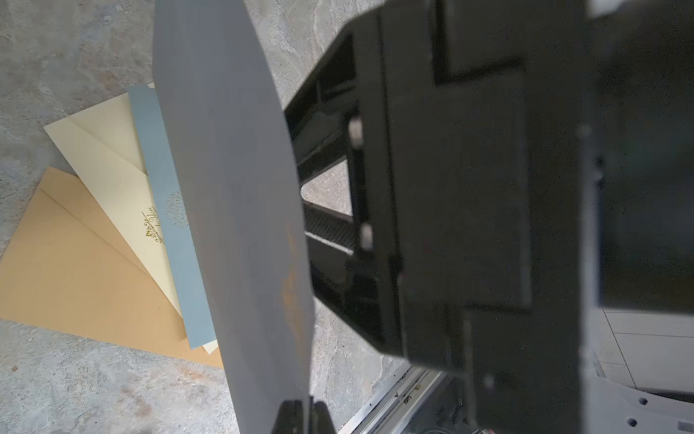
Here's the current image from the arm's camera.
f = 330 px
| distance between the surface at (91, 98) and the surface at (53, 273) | 5.4 inches |
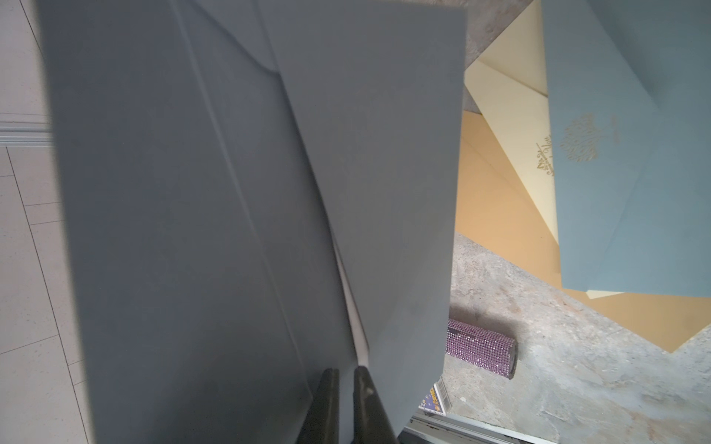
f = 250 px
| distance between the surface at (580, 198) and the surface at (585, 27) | 4.6 inches |
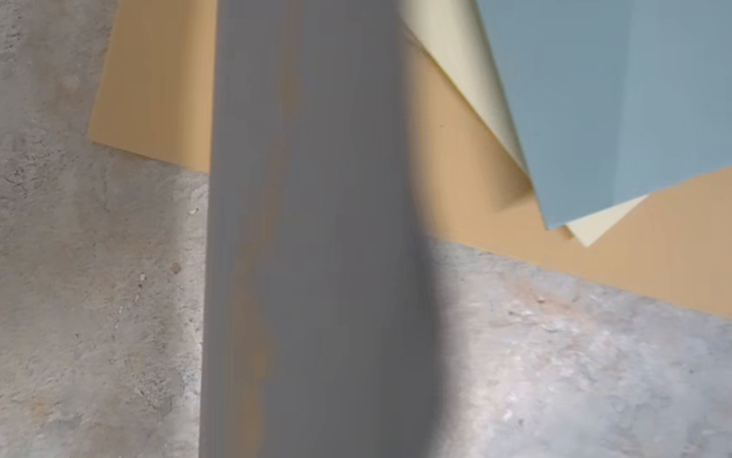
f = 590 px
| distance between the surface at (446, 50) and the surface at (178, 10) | 3.4 inches |
